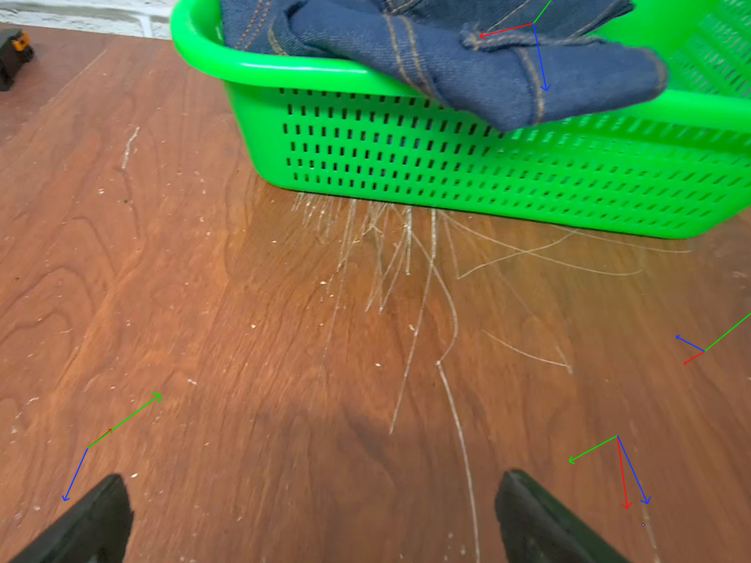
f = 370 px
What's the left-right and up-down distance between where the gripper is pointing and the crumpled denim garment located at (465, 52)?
0.056 m right and 0.099 m up, roughly.
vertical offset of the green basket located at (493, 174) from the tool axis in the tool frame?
Looks like 0.045 m up.
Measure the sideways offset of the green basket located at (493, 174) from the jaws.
Estimate: 0.097 m right.
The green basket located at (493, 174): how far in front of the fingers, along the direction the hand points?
Roughly 0.156 m ahead of the tips.
